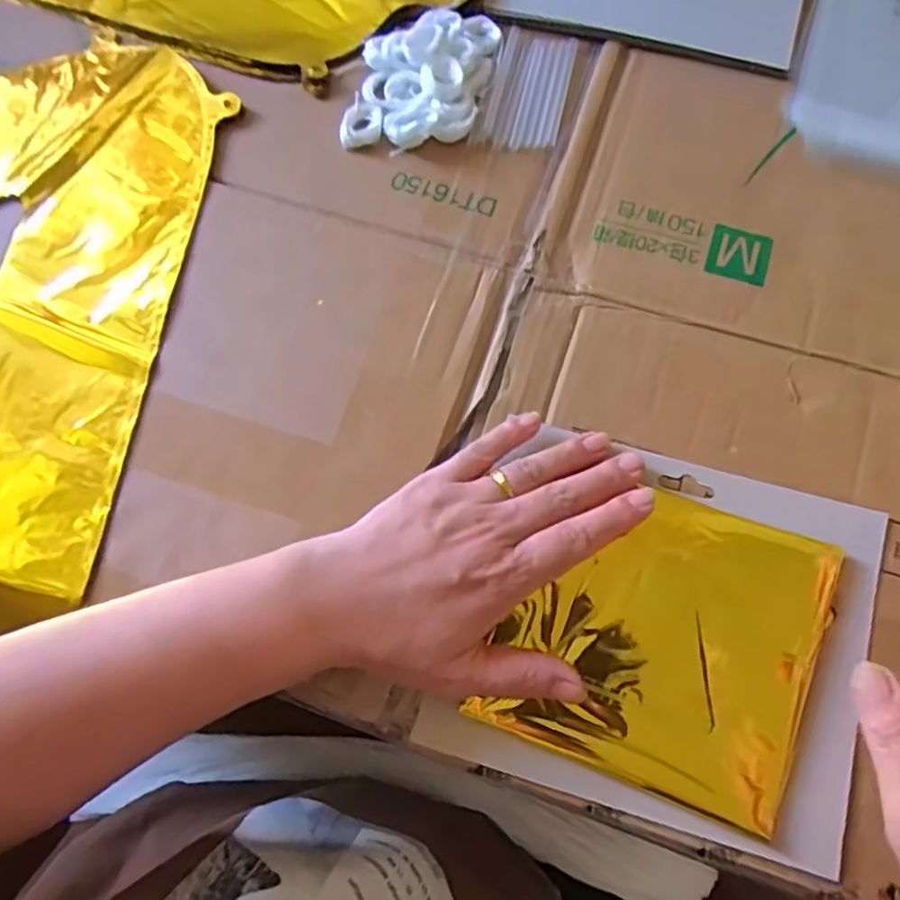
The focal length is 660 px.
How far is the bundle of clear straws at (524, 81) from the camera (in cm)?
40.5
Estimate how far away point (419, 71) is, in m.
0.385
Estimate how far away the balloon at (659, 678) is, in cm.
31.3
